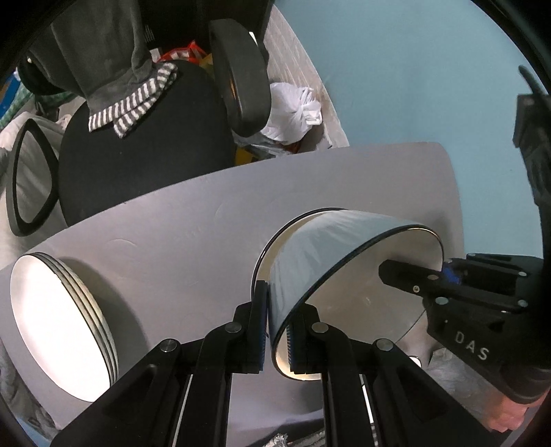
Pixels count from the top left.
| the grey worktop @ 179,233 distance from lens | 17.2 cm |
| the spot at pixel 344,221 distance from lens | 9.6 cm |
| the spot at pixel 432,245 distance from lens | 10.7 cm |
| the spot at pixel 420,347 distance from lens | 23.7 cm |
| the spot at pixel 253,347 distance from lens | 7.1 cm |
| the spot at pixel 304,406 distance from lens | 20.1 cm |
